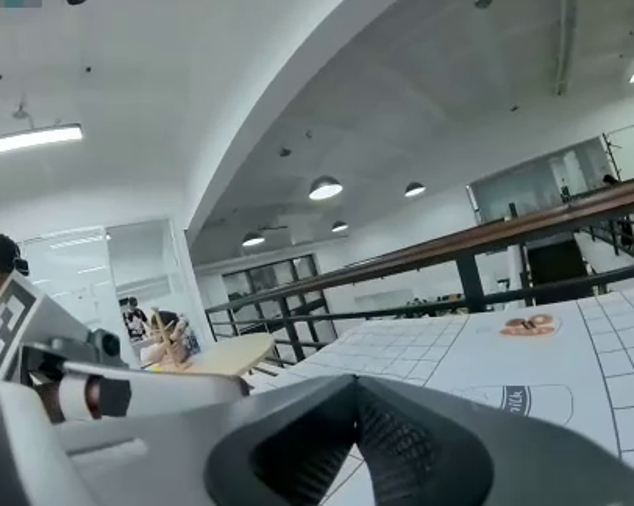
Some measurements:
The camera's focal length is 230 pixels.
The surface at x=269, y=92 lies at roughly 129cm from the camera.
Between the surface at x=238, y=367 and the surface at x=502, y=231, the object deeper in the scene is the surface at x=238, y=367.
In camera coordinates, the surface at x=427, y=277 has a depth of 555cm.
The camera sees the surface at x=539, y=97 at a depth of 298cm.
